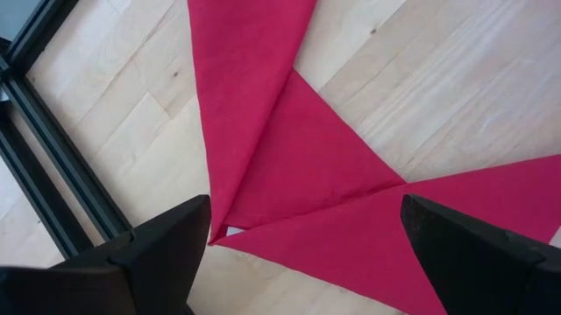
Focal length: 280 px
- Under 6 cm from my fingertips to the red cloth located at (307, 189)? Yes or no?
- no
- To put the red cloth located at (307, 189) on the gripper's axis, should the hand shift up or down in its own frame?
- down
